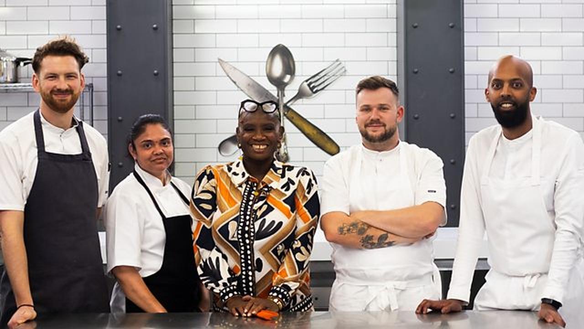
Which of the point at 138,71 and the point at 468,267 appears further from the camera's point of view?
the point at 138,71

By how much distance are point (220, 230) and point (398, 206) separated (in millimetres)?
723

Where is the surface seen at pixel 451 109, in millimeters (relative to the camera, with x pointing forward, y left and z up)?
(5297, -1109, 380)

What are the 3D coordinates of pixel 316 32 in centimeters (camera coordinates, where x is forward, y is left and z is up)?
(582, -19, 101)

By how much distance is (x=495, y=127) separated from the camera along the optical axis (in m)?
2.94

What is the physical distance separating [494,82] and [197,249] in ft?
4.09

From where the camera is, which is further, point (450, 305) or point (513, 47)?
point (513, 47)

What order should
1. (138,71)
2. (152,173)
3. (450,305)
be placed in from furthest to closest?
1. (138,71)
2. (152,173)
3. (450,305)

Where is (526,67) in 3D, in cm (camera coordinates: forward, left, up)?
(273, -84, 35)

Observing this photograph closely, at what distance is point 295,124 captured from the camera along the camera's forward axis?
5.80 m

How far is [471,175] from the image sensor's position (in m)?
2.92

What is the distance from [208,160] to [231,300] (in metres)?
3.20

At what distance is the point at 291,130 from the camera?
5801mm

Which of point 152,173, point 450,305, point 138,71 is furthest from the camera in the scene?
point 138,71

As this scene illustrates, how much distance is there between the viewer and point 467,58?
5.79 meters

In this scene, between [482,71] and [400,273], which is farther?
[482,71]

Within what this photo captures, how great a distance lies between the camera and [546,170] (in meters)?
2.73

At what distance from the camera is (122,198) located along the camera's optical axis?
120 inches

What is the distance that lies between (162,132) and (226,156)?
2621mm

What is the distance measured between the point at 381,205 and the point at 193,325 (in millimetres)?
1001

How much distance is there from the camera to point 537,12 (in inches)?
229

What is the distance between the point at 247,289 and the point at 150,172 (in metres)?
0.71

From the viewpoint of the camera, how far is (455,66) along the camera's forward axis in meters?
5.30
